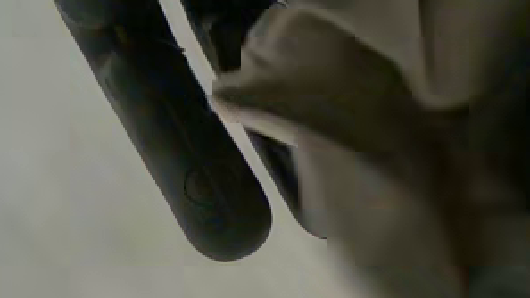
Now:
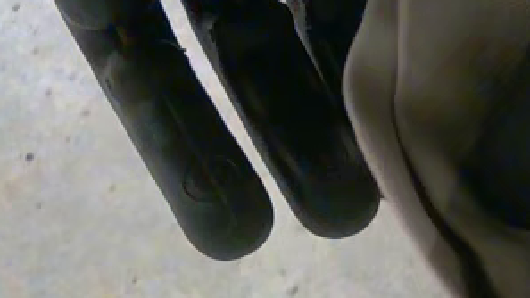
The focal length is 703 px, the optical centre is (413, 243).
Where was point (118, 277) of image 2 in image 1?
out of view
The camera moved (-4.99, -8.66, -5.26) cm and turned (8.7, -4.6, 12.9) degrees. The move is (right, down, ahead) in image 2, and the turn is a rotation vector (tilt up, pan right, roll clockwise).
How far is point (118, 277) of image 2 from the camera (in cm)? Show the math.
In image 1: out of view, so can't triangulate
Depth by eye ≈ 65.7 cm
